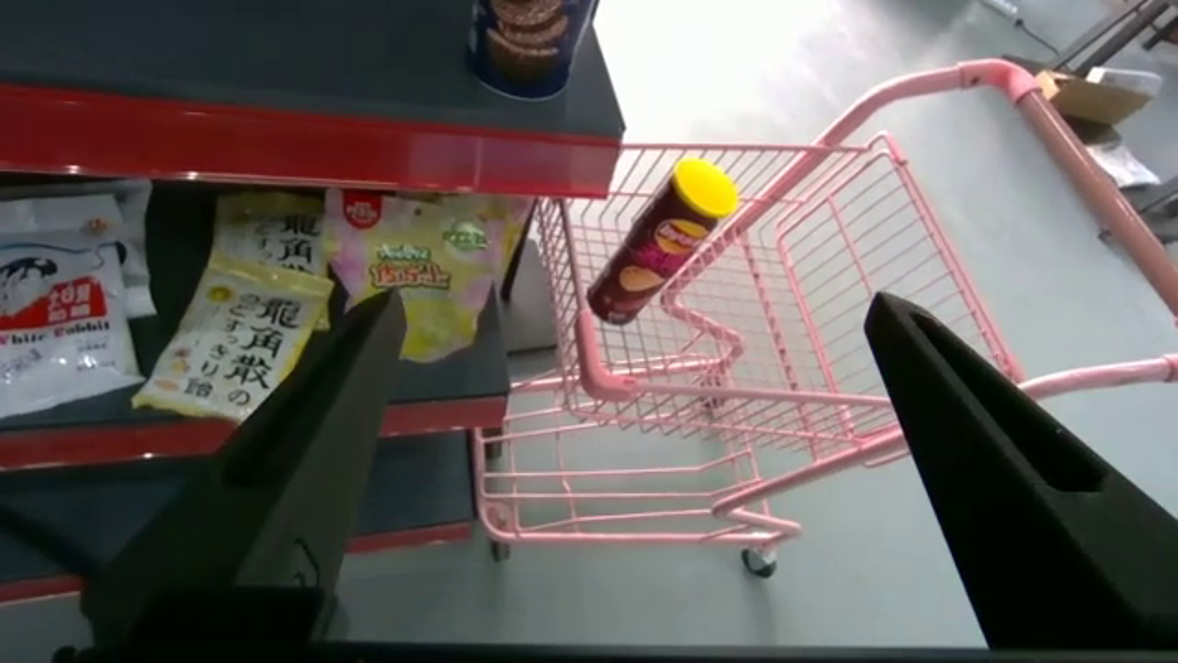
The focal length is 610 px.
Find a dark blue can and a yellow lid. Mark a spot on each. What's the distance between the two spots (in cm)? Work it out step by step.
Dark blue can: pixel (525, 30), depth ≈ 32.5 cm
Yellow lid: pixel (705, 186), depth ≈ 55.8 cm
Gap in the image plane ≈ 14.1 cm
Depth gap = 55.8 - 32.5 = 23.3 cm
Straight-line distance = sqrt(gap in the image plane^2 + depth gap^2) = sqrt(14.1^2 + 23.3^2) = 27.2 cm
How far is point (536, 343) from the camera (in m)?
1.282
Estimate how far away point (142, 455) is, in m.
0.619
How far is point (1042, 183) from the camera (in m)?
2.369
